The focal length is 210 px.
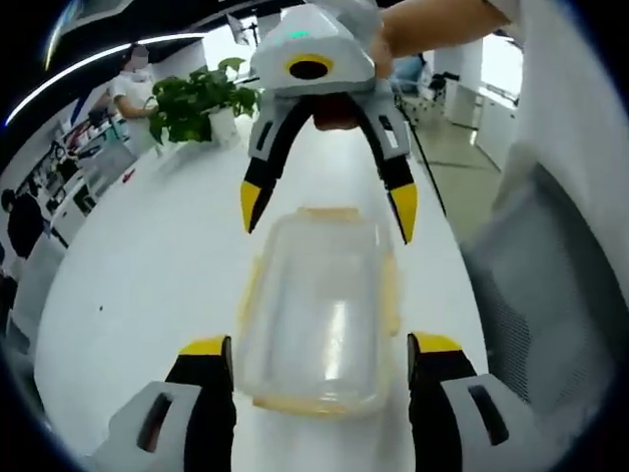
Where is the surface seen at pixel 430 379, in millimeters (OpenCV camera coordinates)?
(46, 58, 62)

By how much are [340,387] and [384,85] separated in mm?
264

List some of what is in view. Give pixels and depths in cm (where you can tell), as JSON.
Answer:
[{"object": "white table", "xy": [144, 268], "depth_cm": 28.1}, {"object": "clear plastic food container", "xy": [320, 307]}, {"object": "potted plant", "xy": [194, 102], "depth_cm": 41.2}, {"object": "grey mesh chair", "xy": [534, 298]}]

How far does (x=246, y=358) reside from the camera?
186 millimetres

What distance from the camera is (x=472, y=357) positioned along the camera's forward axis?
15.1 centimetres

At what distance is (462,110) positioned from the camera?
7.604 ft

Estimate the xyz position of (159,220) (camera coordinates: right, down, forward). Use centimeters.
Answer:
(-32.8, -3.3, 36.3)

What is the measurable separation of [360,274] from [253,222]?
5.17 inches

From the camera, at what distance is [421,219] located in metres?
0.286

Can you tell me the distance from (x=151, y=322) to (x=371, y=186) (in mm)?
406

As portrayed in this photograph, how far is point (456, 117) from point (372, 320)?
12.214 ft

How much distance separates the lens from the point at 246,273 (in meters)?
0.258

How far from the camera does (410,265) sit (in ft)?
0.785

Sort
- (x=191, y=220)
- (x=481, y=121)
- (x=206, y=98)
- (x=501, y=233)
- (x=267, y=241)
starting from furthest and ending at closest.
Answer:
(x=481, y=121), (x=206, y=98), (x=191, y=220), (x=267, y=241), (x=501, y=233)

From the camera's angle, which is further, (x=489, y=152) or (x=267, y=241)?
(x=489, y=152)

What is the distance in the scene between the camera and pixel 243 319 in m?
0.217

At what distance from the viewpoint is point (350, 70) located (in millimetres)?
107

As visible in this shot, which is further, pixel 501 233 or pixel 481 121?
pixel 481 121
